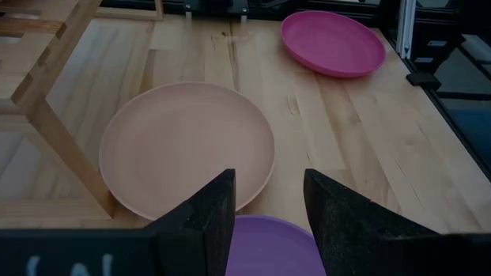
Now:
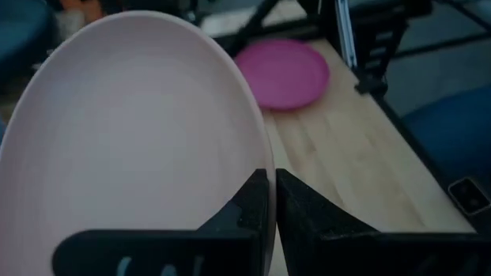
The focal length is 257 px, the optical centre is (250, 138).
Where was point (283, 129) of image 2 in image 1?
[326, 93]
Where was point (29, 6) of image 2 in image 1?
out of view
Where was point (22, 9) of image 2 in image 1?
out of view
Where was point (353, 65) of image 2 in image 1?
[406, 56]
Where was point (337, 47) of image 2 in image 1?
[389, 38]
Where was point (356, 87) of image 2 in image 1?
[407, 77]
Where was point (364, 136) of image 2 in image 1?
[414, 123]
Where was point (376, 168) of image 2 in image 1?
[426, 156]
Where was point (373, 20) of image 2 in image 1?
[431, 24]
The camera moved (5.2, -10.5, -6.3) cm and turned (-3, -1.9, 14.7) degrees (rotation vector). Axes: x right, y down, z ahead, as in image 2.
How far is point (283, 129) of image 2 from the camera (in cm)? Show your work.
Same point in image 1: (326, 93)
Lens distortion: small
Without the rotation = (326, 93) rotated by (3, 1.9, -14.7) degrees = (320, 59)
Shift in y = 59 − 129 = -70 px
Pixels from centre = 59 − 138 = -79 px
Depth = (focal length × move down − pixels from centre × move ahead) / shift = (257 × (-10.5) − (-79) × (-6.3)) / (-70) = (-2698.5 − 497.7) / (-70) = -3196.2 / (-70) = 45.7 cm
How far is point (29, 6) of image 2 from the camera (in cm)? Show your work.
Same point in image 1: out of view, so can't triangulate
Estimated depth ≈ 33.5 cm
